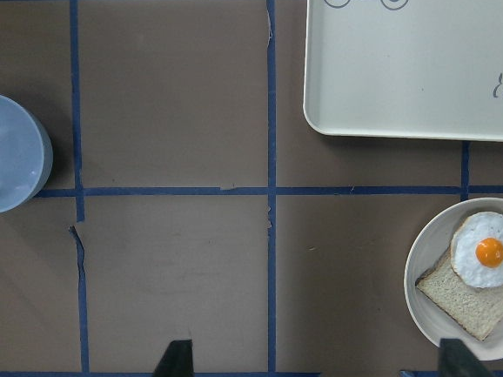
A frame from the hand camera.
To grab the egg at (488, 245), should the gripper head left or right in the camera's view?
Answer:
right
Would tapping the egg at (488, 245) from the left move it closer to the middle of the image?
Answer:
no
